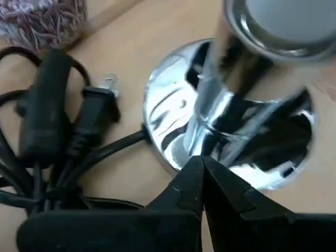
Distance of point (36, 192) relative to point (321, 146), in millimetres?
The distance is about 156 mm.
camera to point (75, 88) distance pls
Answer in millimetres.
Its depth is about 144 mm.
What's the depth to point (121, 73), in millimetres?
Depth: 149 mm.
